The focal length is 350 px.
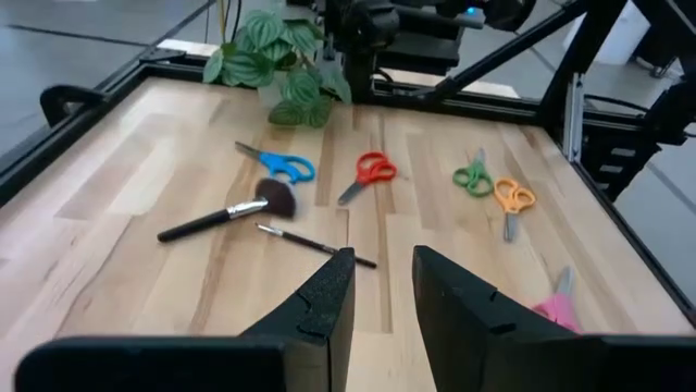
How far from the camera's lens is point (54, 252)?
328mm

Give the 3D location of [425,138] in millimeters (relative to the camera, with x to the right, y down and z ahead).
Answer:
(121, -97, 571)

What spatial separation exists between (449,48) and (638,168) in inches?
32.79

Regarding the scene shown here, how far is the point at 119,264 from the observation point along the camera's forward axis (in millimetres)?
329

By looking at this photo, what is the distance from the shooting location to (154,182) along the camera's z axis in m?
0.417

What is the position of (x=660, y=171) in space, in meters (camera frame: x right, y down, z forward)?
(2.027, -0.180, 2.282)

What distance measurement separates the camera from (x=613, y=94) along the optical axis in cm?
312.8

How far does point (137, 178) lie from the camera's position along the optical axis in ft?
1.370

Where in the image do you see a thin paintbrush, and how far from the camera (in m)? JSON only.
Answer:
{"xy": [317, 245], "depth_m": 0.374}

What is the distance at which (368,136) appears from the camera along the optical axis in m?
0.554

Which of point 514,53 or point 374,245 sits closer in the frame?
point 374,245

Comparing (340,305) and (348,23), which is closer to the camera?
(340,305)

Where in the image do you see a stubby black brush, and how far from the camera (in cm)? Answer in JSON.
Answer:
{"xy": [223, 212], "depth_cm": 38.1}

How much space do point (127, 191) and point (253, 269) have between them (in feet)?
0.613

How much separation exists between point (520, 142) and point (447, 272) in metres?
0.597

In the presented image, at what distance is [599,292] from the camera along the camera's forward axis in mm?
378

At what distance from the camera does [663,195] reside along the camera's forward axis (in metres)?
2.074

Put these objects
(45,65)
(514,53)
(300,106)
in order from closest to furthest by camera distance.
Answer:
(300,106) → (514,53) → (45,65)

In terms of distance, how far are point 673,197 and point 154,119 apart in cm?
270.7
